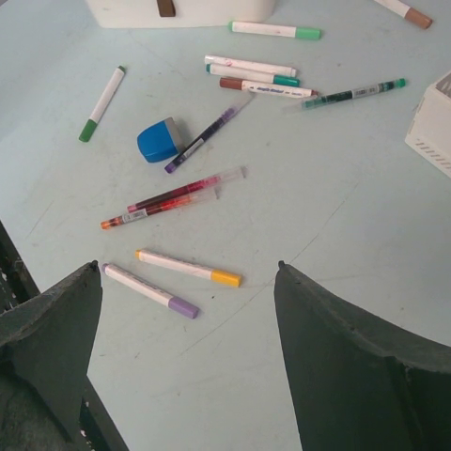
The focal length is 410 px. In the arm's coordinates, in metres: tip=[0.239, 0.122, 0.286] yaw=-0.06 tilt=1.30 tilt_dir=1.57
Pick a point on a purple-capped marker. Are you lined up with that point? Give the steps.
Purple-capped marker: at (175, 303)
Where the gripper would land, going straight down: (255, 349)
Offset right in the picture ~ -0.079 m
Offset up in the picture ~ 0.048 m
Picture right, in the arm's axes = (cos(yaw), sin(yaw)) = (cos(-0.06), sin(-0.06)) = (0.998, -0.060)
Picture up, in the arm's axes = (-sin(yaw), cos(yaw)) = (0.060, 0.998)
Move = offset right * picture right + offset up * picture up = -0.079 * (0.998, -0.060) + 0.048 * (0.060, 0.998) = (-0.076, 0.053) m
Goal = tip + move = (0.239, 0.122) + (-0.076, 0.053) = (0.163, 0.175) m
Distance to move = sqrt((-0.076)**2 + 0.053**2) = 0.093 m
Lined up (within 0.02 m)? 0.093 >= 0.02, so no
